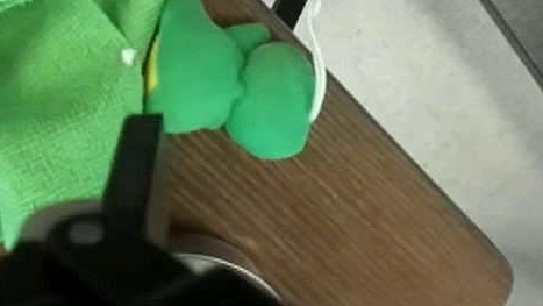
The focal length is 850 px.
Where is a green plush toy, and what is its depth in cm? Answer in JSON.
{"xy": [233, 80], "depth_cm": 31.9}
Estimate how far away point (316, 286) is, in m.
0.364
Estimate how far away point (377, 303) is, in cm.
36.8
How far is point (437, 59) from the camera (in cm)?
119.6
